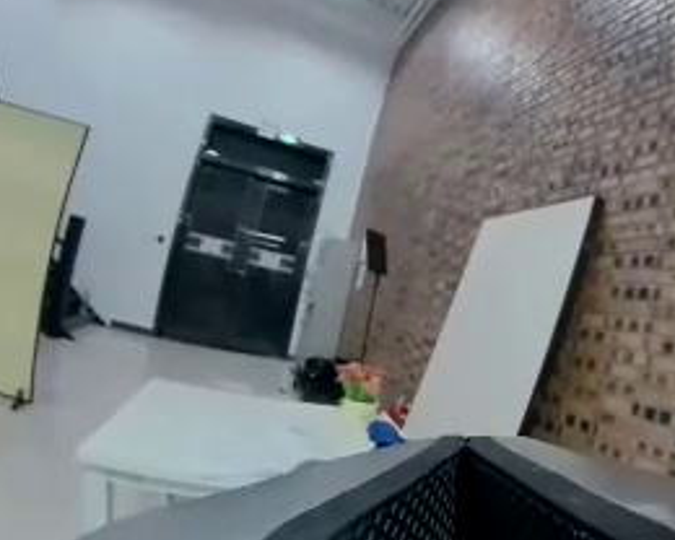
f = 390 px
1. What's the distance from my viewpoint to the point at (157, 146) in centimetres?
565 cm
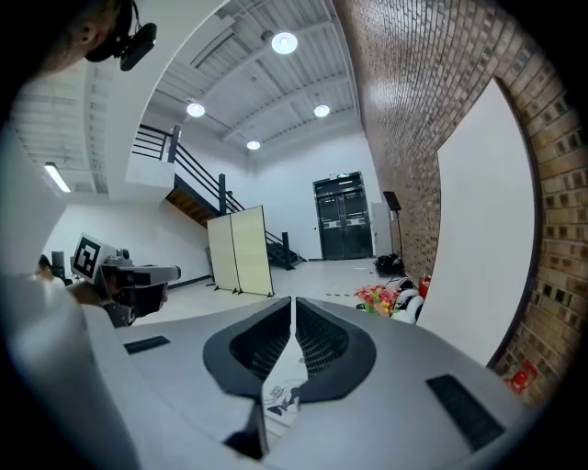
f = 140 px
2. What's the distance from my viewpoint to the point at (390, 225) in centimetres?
348 cm
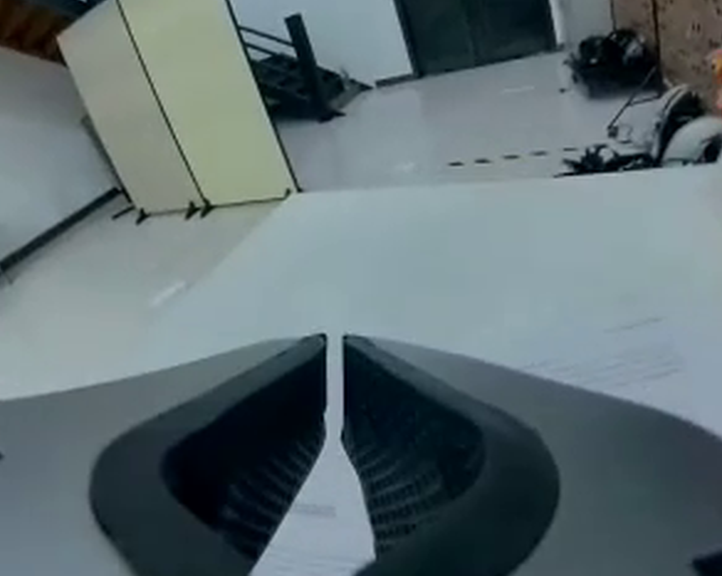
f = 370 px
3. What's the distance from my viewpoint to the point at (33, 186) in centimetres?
309 cm
